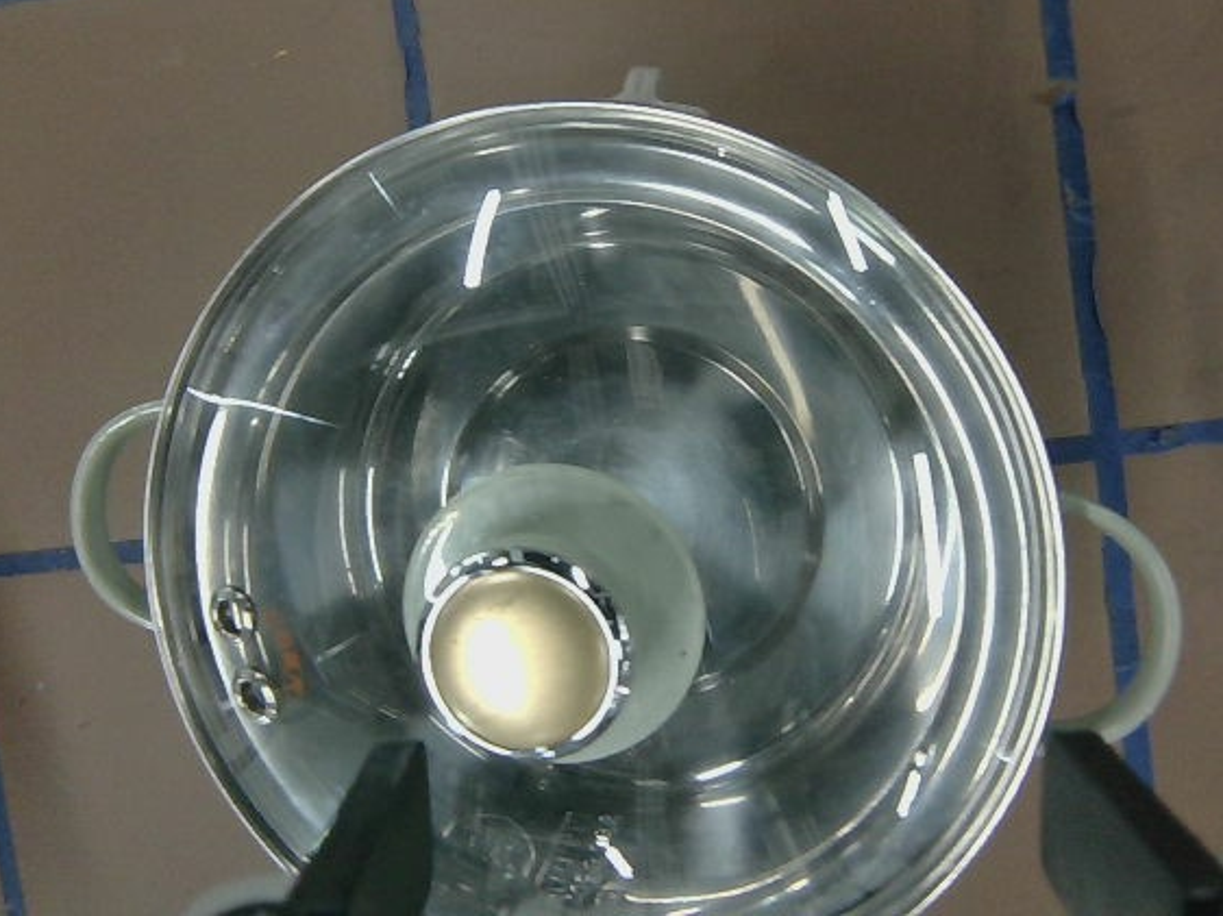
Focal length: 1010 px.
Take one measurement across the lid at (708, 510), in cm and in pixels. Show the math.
True span ≈ 24.0 cm
Endpoints: (149, 510), (1052, 510)
Span in the image = 1052 - 149 = 903 px
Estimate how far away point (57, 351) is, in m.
0.423
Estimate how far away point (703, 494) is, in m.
0.346
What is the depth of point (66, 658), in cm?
43.4
